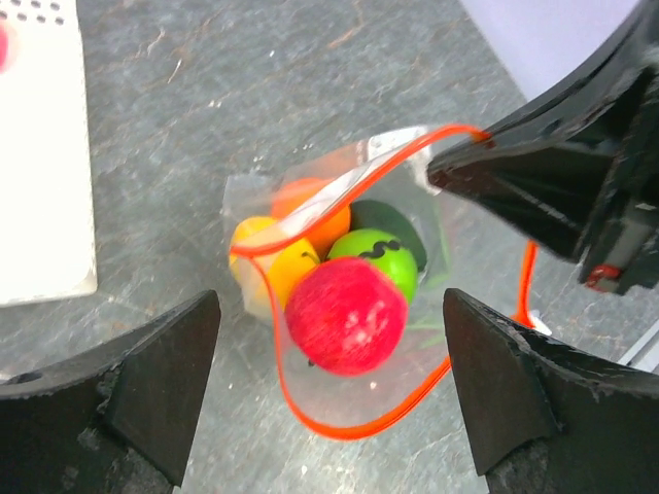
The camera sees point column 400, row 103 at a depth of 21 inches.
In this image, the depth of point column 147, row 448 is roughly 4 inches.
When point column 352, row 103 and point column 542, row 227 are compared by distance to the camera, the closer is point column 542, row 227.
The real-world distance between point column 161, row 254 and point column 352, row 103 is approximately 12 inches.
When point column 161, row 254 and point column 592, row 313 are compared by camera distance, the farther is point column 592, row 313.
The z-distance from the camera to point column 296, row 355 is 15 inches.
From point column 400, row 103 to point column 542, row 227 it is 16 inches.
